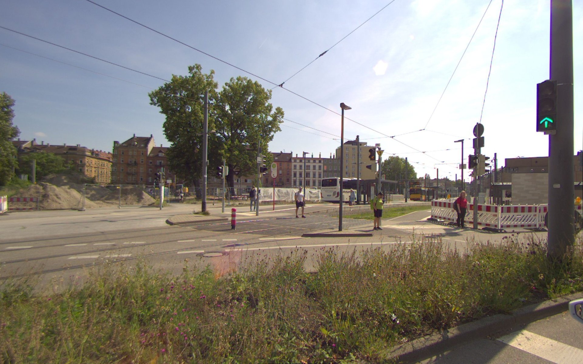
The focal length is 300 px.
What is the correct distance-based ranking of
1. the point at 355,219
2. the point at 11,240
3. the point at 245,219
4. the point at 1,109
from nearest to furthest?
the point at 11,240 → the point at 245,219 → the point at 355,219 → the point at 1,109

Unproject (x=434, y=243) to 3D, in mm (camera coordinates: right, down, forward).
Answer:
(3956, 1606, 8384)

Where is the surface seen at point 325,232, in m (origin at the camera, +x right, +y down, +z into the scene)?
(1.10, 1.62, 10.44)

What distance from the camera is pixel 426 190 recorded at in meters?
59.1

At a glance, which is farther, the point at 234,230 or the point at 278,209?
the point at 278,209

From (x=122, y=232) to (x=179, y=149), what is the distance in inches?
1578

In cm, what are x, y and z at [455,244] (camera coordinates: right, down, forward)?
(447, 162, 828)

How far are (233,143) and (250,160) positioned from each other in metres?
5.06

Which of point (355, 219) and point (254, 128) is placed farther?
point (254, 128)

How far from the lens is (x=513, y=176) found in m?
20.4

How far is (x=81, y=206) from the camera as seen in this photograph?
896 inches

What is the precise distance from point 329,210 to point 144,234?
14.8 m

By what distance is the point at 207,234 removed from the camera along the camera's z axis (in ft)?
33.4

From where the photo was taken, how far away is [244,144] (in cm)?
4689

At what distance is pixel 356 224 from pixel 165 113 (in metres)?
42.7

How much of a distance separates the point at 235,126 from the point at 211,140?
6.62m

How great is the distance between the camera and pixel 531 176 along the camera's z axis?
19789 millimetres

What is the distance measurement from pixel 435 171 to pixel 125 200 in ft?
199

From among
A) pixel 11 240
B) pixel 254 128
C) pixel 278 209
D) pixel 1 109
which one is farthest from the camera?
pixel 254 128

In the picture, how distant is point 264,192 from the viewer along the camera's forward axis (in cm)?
3577

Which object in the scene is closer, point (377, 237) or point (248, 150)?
point (377, 237)

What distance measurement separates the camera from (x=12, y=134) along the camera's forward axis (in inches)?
1379

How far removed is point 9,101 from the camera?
34.6 metres
